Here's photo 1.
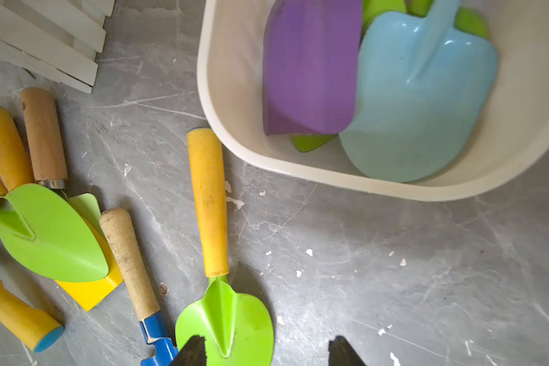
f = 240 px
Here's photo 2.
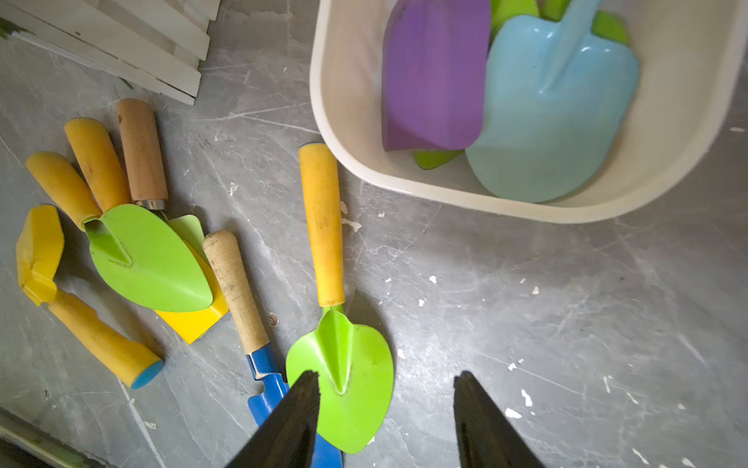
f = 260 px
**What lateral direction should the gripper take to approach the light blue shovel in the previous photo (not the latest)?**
Right

